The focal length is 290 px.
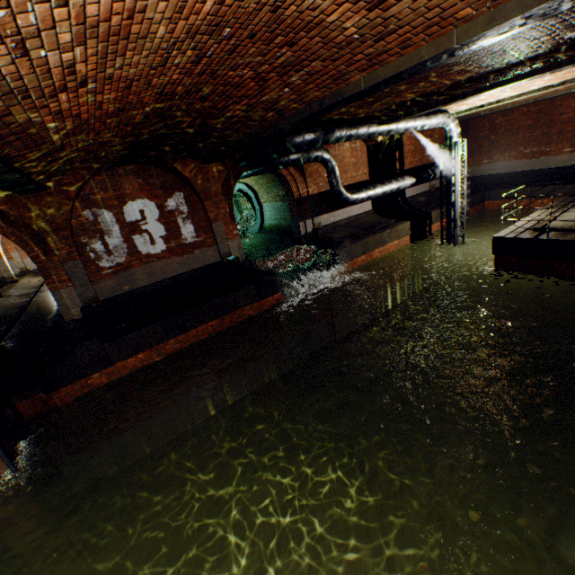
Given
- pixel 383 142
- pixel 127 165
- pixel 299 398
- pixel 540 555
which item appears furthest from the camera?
pixel 383 142

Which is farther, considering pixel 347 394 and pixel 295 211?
pixel 295 211

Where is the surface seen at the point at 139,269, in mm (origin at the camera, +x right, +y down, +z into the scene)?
(-5386, -671, 10477)

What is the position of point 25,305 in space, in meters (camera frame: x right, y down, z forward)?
(-13.64, 0.91, 14.97)

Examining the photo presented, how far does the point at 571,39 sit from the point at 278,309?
9880mm

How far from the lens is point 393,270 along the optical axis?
15062 mm

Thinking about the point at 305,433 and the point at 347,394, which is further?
the point at 347,394

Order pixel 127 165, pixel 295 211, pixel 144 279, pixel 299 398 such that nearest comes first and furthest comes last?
1. pixel 127 165
2. pixel 144 279
3. pixel 299 398
4. pixel 295 211

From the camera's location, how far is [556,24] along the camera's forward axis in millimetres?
4566

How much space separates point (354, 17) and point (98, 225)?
970 cm

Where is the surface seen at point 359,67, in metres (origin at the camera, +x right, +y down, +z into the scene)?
(0.93, -2.83, 3.71)

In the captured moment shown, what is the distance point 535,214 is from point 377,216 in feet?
22.3

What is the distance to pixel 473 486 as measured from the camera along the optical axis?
773cm

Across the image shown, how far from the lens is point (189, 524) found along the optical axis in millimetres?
8250

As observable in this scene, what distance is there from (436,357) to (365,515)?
23.2 ft

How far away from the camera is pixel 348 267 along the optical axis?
13.2 metres

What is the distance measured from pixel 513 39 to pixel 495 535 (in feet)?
33.1

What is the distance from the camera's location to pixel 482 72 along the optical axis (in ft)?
20.3

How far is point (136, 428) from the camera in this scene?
9297 millimetres

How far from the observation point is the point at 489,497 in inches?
292

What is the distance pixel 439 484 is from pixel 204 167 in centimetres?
1225

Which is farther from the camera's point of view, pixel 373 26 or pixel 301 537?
pixel 301 537

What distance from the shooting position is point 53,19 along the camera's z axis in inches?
75.5
